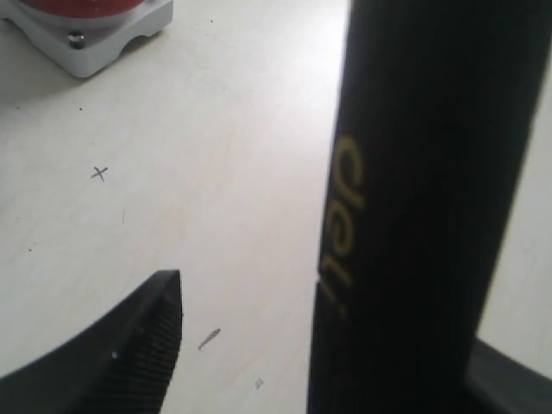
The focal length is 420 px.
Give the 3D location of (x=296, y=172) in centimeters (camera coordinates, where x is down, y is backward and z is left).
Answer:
(-1.0, -27.4, -1.4)

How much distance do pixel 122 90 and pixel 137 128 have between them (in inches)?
1.12

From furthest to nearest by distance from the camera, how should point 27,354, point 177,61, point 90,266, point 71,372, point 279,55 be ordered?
point 279,55 → point 177,61 → point 90,266 → point 27,354 → point 71,372

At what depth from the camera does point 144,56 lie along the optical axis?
278 mm

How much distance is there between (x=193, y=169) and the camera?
0.251 meters

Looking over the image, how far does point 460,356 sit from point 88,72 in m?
0.244

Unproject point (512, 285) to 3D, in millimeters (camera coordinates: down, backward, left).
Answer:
(66, -288, -160)

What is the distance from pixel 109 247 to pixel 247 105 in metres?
0.128

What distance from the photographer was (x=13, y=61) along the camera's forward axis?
246 millimetres

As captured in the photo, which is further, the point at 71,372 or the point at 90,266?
the point at 90,266

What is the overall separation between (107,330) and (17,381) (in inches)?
0.75

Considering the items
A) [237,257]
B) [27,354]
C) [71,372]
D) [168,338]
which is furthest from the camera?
[237,257]

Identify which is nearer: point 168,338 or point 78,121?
point 168,338

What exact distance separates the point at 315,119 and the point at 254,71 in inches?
2.17

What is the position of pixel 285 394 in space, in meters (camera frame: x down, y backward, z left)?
(0.102, -0.210, -0.006)

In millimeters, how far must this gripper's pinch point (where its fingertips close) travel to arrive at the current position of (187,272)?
113

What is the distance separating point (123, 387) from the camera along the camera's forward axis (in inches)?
3.04

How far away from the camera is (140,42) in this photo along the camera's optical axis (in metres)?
0.281

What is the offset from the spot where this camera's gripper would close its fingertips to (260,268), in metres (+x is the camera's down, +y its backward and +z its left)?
(0.013, -0.116, 0.009)

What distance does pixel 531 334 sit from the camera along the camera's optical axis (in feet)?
0.902

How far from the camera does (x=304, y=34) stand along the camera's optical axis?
0.337m

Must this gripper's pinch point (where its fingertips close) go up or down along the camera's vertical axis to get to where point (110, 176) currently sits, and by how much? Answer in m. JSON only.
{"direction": "up", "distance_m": 0.038}

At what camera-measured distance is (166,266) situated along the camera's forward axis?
0.220 metres

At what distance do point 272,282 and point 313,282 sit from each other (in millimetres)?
25

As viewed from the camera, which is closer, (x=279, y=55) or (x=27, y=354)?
(x=27, y=354)

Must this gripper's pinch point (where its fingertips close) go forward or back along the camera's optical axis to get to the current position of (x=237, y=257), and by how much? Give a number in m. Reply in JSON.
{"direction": "forward", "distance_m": 0.115}

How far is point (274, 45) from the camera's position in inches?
12.64
